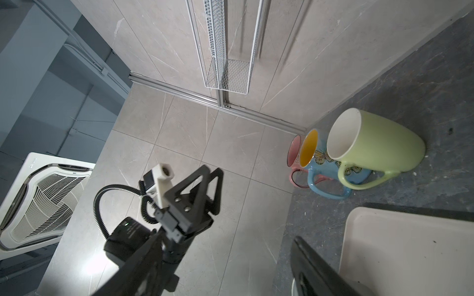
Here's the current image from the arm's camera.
**If the handle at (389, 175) slid sideways at a constant speed, which way, left or right, would get it out of the photo sooner?**
right

**Flicking between left and right images of a stereo camera here, which would appear to jump less: the handle or the pink mug at (293, 162)?**
the pink mug

**Trimming one side off the image so that the handle is cut out, which side goes, the right or left?**
right

**If someone wants the gripper to back off from the light green mug at (369, 142), which way, left or right, should they move it in the camera's view?**
left

**Which side of the pink mug at (293, 162) would I tap, right or left as seen in the image, to move it closer to the light green mug at (369, 142)?**
left

